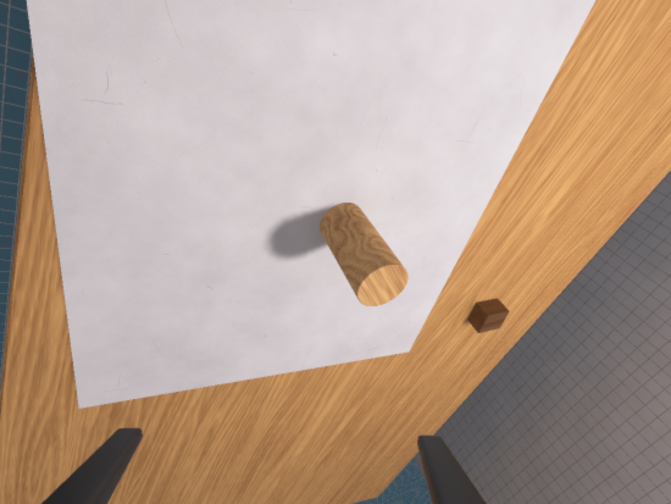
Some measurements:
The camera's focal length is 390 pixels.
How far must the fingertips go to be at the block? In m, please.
0.392 metres.
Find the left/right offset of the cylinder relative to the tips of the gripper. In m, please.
Right by 0.035 metres.
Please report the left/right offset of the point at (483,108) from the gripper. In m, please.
Right by 0.129 metres.
